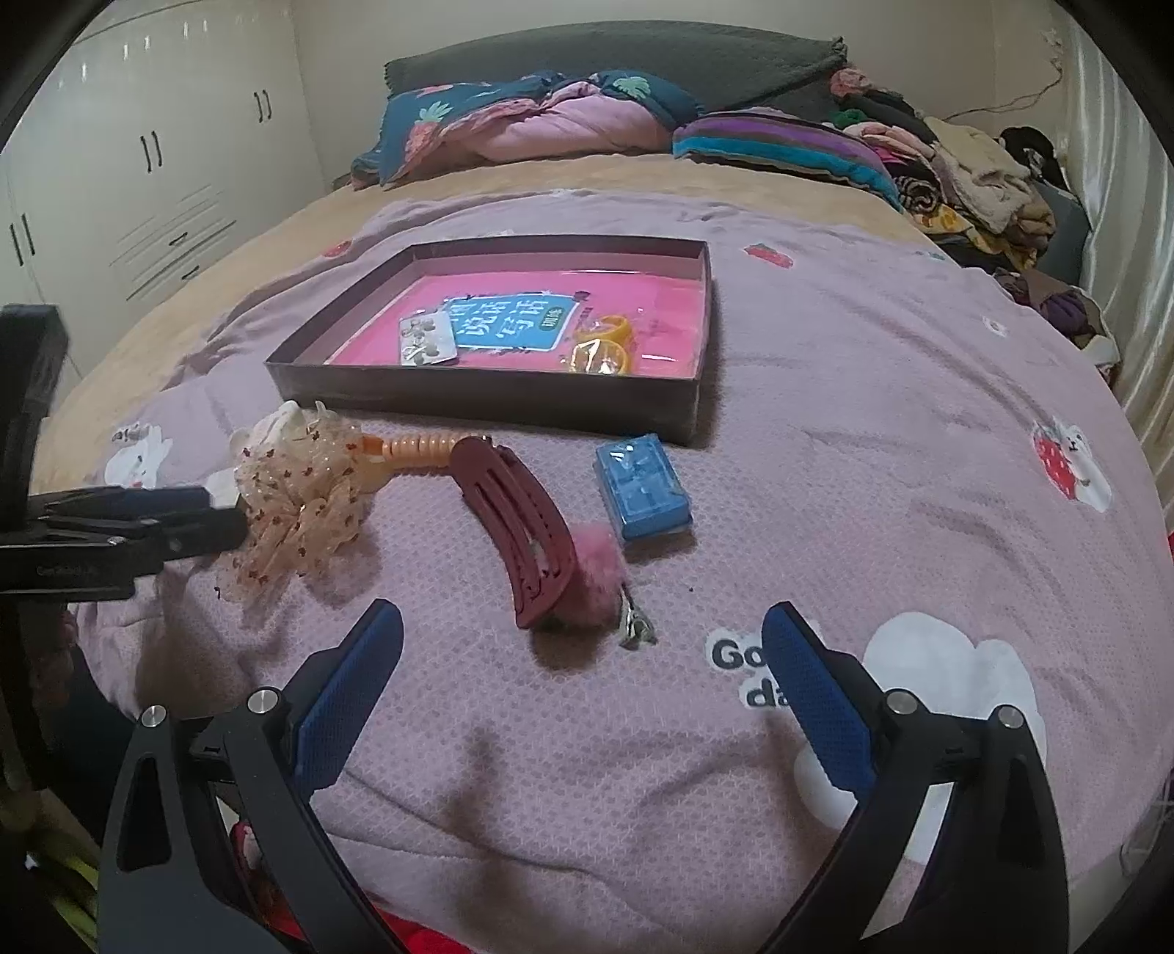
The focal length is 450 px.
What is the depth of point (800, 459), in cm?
21.2
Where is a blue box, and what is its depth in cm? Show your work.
Location: (646, 498)
Edges: (604, 498), (677, 478)
Size in the image = sqrt((677 - 604)^2 + (498 - 478)^2) = 76 px
Real size ≈ 3.2 cm
Distance from the camera = focal length * real size / size in the image = 450 * 3.2 / 76 = 18.9 cm
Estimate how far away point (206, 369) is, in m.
0.375
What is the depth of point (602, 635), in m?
0.165
